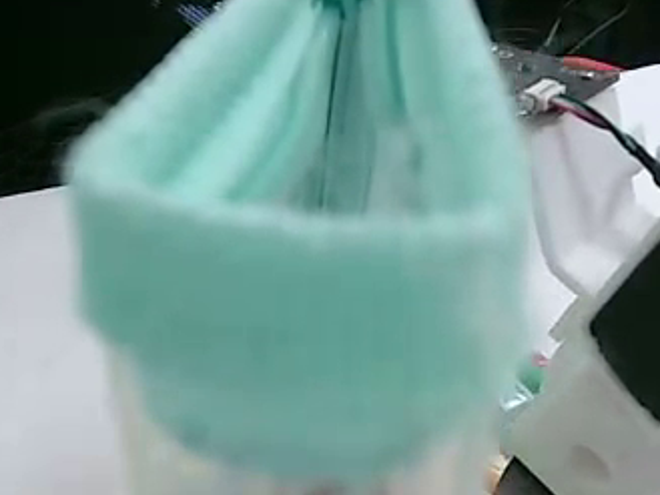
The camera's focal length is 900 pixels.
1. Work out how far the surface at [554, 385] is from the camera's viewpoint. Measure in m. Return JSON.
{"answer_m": 0.209}
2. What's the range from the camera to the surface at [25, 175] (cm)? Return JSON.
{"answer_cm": 60.5}
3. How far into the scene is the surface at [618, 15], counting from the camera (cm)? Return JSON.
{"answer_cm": 266.8}
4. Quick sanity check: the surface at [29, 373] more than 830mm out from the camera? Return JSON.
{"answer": false}
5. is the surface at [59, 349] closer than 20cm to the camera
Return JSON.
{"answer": false}
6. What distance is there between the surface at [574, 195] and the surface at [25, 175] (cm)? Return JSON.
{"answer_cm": 47.1}
